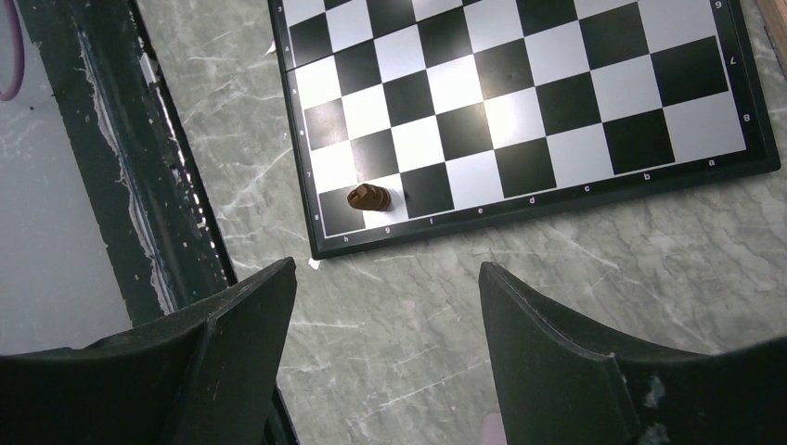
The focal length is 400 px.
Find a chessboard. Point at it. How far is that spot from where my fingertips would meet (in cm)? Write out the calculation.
Where the fingertips would meet: at (385, 271), depth ≈ 14.9 cm
Chessboard: at (517, 110), depth ≈ 24.7 cm
Ahead = object depth − fingertip depth = 24.7 − 14.9 = 9.8 cm
Right of the fingertips ≈ 7.7 cm
Down from the fingertips ≈ -8.6 cm
Distance = √(ahead² + right² + down²) = √(9.8² + 7.7² + (-8.6)²) = 15.1 cm
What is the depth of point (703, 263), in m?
0.23
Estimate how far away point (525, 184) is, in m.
0.25
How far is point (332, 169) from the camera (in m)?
0.29
